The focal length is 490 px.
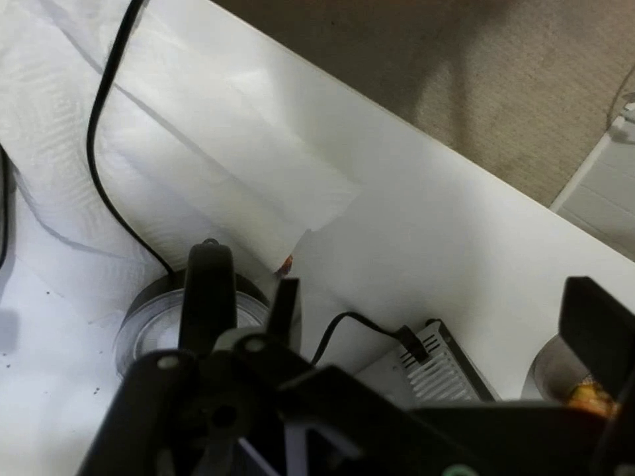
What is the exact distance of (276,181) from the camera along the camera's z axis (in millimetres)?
444

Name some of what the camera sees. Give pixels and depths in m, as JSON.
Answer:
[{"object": "kettle", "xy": [141, 334], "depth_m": 0.452}]

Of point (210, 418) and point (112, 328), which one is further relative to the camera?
point (112, 328)

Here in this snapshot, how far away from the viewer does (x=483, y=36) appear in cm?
123.5

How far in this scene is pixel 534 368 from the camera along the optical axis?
651 mm

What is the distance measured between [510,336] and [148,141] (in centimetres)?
48.8

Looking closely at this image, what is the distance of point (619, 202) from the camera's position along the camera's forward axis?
1.31m

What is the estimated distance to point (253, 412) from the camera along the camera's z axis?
0.12 meters

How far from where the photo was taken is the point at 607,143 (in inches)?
55.73

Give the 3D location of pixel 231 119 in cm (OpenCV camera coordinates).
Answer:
(-7.3, -10.1, 41.7)

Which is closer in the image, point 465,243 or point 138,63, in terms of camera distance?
point 138,63

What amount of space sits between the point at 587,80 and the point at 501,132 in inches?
10.88

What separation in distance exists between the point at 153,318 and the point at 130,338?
2.8cm

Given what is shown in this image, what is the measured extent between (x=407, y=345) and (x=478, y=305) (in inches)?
4.59

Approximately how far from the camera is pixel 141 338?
453 millimetres

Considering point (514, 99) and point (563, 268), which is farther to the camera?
point (514, 99)

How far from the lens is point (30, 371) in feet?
1.65

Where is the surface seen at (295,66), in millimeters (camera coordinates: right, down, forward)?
(-19, -146, 415)
